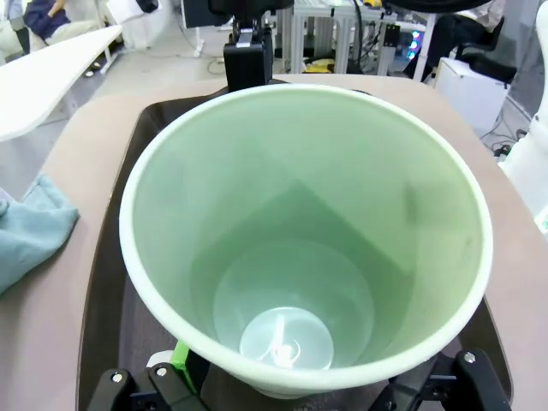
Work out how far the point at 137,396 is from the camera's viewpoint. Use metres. ~0.083 m.
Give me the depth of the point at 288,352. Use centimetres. ~17.9 cm.
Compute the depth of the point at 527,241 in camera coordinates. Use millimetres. ~261 mm.
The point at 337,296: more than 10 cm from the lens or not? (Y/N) Y.
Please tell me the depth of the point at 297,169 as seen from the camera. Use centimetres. ~14.5 cm.
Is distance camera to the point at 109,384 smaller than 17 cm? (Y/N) Y.
